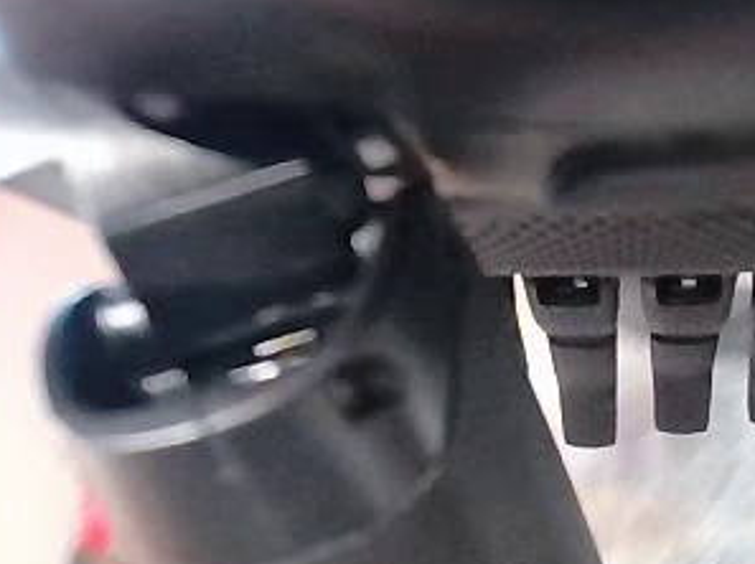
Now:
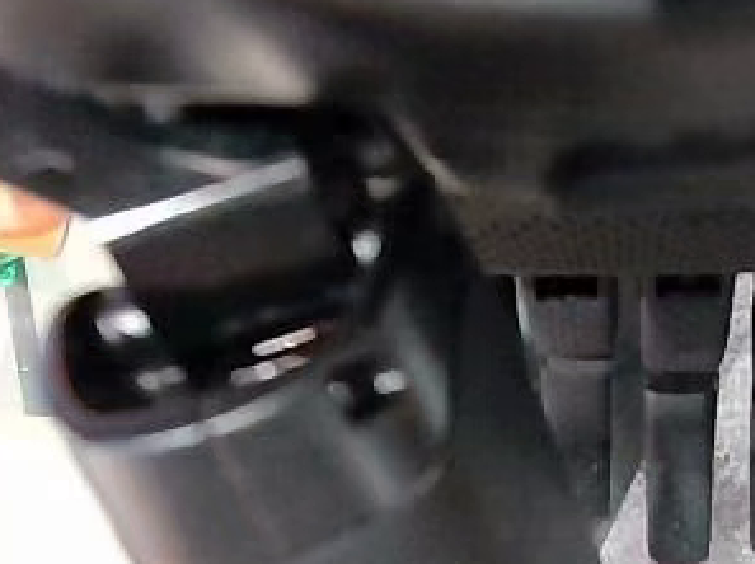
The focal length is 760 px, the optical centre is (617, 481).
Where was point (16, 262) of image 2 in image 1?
hidden
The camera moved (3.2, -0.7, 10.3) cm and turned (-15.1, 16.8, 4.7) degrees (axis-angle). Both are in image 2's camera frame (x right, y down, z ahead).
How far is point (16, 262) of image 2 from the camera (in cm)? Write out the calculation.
Same point in image 1: hidden, so can't triangulate
Estimated depth ≈ 44.9 cm
